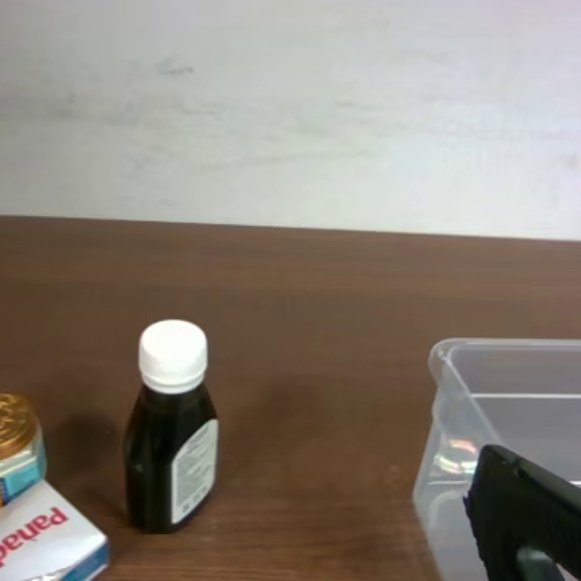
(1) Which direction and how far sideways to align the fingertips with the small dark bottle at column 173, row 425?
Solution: 2.2 centimetres to the left
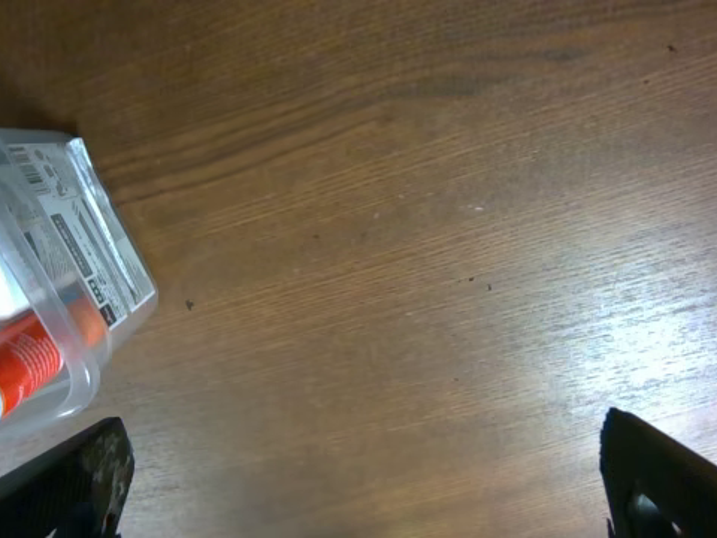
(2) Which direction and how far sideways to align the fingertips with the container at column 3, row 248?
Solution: 12.9 centimetres to the left
